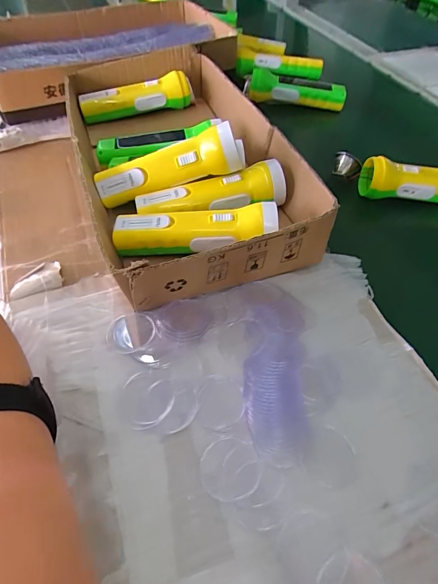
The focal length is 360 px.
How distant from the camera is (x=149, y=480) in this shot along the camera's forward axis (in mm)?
261

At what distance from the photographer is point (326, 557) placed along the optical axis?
0.772 ft

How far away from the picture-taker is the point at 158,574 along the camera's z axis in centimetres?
23.0

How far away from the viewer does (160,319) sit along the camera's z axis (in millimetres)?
336

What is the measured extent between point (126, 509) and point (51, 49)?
0.67 m

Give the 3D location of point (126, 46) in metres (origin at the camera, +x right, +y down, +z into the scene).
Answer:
(-0.160, -0.422, 0.627)

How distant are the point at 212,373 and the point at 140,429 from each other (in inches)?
2.87

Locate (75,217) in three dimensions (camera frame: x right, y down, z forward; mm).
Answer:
(-171, -88, 434)

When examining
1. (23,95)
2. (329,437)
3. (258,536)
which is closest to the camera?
(258,536)

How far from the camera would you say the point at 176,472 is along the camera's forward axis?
0.27 metres

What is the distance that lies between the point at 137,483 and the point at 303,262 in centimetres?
24.9

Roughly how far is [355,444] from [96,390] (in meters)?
0.21

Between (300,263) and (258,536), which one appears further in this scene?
(300,263)

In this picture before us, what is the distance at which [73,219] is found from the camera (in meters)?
0.43

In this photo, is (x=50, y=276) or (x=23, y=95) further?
(x=23, y=95)

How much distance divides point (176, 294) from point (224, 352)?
0.228 feet

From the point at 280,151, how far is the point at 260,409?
291mm

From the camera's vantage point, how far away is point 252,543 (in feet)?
0.79

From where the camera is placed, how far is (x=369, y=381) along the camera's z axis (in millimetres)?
305

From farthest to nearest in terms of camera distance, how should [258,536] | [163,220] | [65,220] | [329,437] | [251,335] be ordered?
[65,220] → [163,220] → [251,335] → [329,437] → [258,536]

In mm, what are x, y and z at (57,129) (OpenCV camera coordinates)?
(-247, -249, 558)

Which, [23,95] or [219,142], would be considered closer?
[219,142]

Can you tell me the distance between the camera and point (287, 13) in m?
0.93
